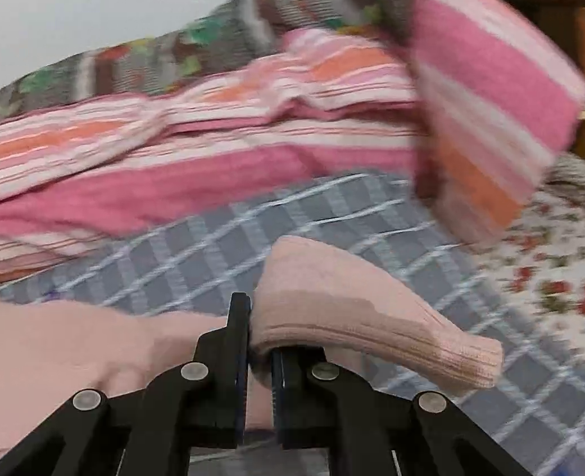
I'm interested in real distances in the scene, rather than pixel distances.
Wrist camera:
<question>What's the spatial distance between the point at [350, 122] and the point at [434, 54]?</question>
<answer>122 mm</answer>
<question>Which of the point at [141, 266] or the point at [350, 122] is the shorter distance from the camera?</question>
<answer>the point at [141, 266]</answer>
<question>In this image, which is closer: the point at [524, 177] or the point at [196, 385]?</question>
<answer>the point at [196, 385]</answer>
